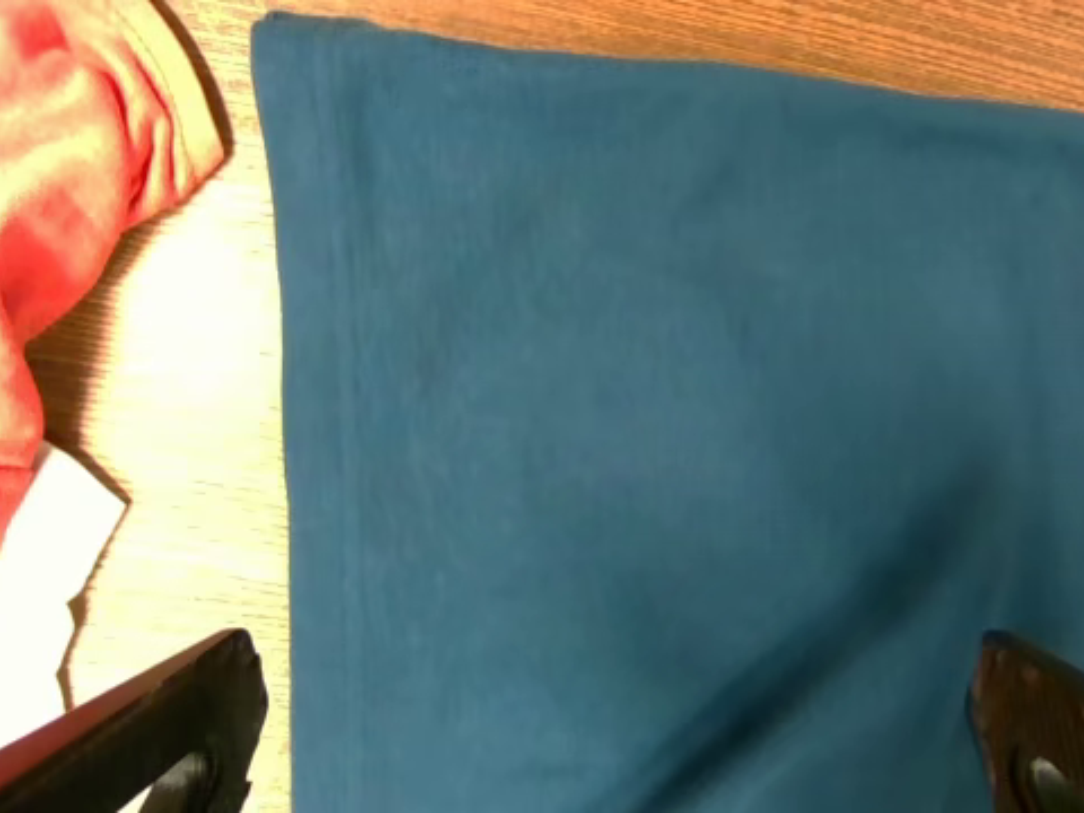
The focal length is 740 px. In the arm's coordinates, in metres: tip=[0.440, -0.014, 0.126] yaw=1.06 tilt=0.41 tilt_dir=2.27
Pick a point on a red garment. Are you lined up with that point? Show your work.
Red garment: at (57, 125)
Spot straight below the gripper: (552, 481)
Gap right in the image ≈ -0.126 m
Gap up in the image ≈ 0.097 m
Image right, in the arm's axes = (cos(yaw), sin(yaw)) = (cos(1.06), sin(1.06)) = (0.489, 0.872)
Image up, in the arm's axes = (-sin(yaw), cos(yaw)) = (-0.872, 0.489)
Move = gap right · image right + gap up · image up = -0.126 · (0.489, 0.872) + 0.097 · (-0.872, 0.489) = (-0.146, -0.062) m
Goal = tip + move = (0.440, -0.014) + (-0.146, -0.062) = (0.294, -0.076) m
Length of the move = √((-0.146)² + (-0.062)²) = 0.159 m
Lined up (within 0.02 m)? 0.159 ≥ 0.02, so no
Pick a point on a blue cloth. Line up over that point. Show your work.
Blue cloth: at (809, 373)
Spot straight below the gripper: (552, 481)
Gap right in the image ≈ 0.083 m
Gap up in the image ≈ 0.035 m
Image right, in the arm's axes = (cos(yaw), sin(yaw)) = (cos(1.06), sin(1.06)) = (0.489, 0.872)
Image up, in the arm's axes = (-sin(yaw), cos(yaw)) = (-0.872, 0.489)
Move = gap right · image right + gap up · image up = 0.083 · (0.489, 0.872) + 0.035 · (-0.872, 0.489) = (0.010, 0.089) m
Goal = tip + move = (0.440, -0.014) + (0.010, 0.089) = (0.450, 0.075) m
Length of the move = √(0.010² + 0.089²) = 0.090 m
Lined up before moving (within 0.02 m)? 0.090 ≥ 0.02, so no
